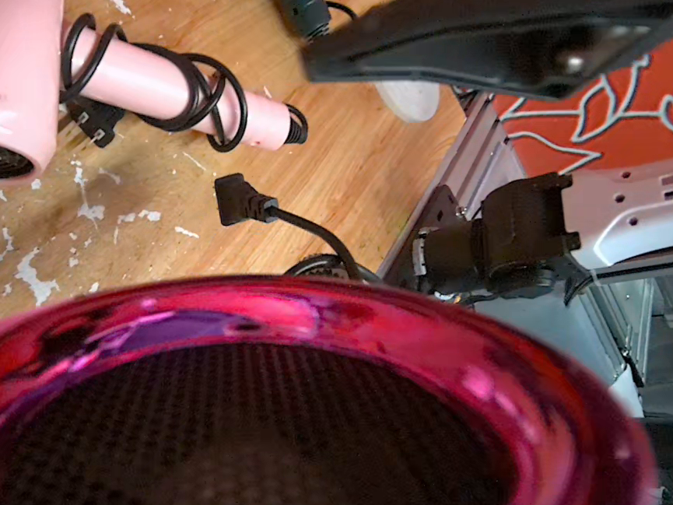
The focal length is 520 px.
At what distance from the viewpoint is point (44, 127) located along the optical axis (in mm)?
226

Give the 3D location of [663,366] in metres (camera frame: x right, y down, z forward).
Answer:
(0.754, 0.255, 1.406)

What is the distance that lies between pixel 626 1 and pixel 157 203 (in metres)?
0.28

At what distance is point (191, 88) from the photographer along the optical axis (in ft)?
1.00

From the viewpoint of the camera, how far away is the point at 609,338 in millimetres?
921

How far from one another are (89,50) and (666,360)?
58.30 inches

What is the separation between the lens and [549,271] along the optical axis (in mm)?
465

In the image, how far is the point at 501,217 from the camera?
1.581 feet

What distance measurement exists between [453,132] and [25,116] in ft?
1.76

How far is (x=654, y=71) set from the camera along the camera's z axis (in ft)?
2.24

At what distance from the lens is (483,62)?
0.493 ft

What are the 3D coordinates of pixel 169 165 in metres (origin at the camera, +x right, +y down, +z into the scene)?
(-0.117, -0.056, 0.346)

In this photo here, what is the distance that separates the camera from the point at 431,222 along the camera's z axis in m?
0.58

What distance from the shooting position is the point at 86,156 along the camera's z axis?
0.990ft

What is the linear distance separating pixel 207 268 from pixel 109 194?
83 mm

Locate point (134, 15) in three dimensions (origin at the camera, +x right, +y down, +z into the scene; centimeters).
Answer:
(-14.3, -15.6, 34.8)
